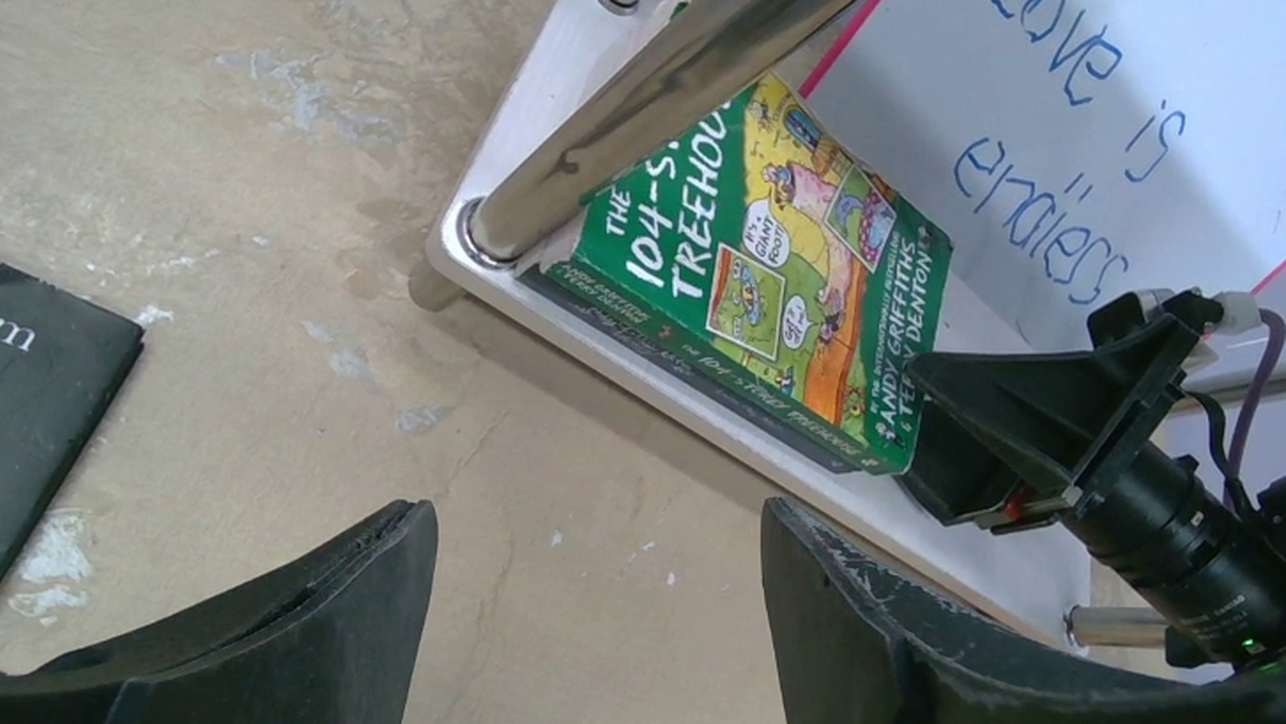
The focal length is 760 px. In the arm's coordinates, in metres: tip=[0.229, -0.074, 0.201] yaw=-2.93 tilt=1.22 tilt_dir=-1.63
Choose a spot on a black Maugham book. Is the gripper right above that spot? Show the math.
Black Maugham book: at (2, 354)
Spot straight below the gripper: (325, 569)
Error right in the picture ≈ -0.111 m
Error up in the picture ≈ 0.061 m
Picture right, in the arm's axes = (cos(yaw), sin(yaw)) = (cos(-2.93), sin(-2.93)) = (-0.978, -0.210)
Picture up, in the arm's axes = (-sin(yaw), cos(yaw)) = (0.210, -0.978)
Move = error right × picture right + error up × picture up = -0.111 × (-0.978, -0.210) + 0.061 × (0.210, -0.978) = (0.121, -0.036) m
Target = tip + move = (0.229, -0.074) + (0.121, -0.036) = (0.350, -0.110) m
Length of the move = √(0.121² + (-0.036)²) = 0.126 m
Lined up (within 0.02 m)? 0.126 ≥ 0.02, so no
